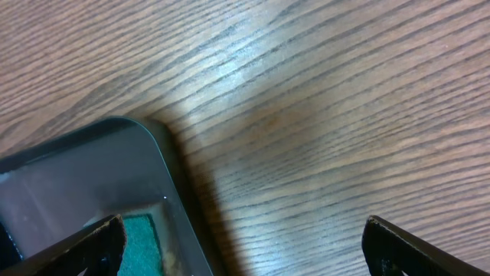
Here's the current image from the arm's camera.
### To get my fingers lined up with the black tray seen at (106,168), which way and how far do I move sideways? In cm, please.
left: 11.0

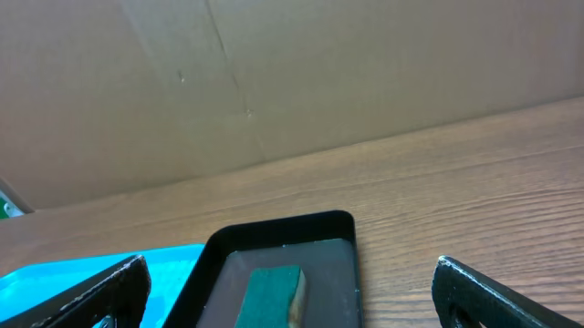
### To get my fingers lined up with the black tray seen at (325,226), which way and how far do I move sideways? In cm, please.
right: 4.3

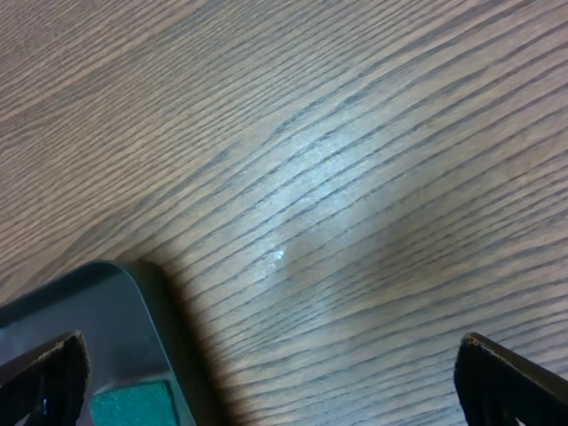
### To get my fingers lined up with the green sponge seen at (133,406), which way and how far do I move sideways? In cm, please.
left: 8.9

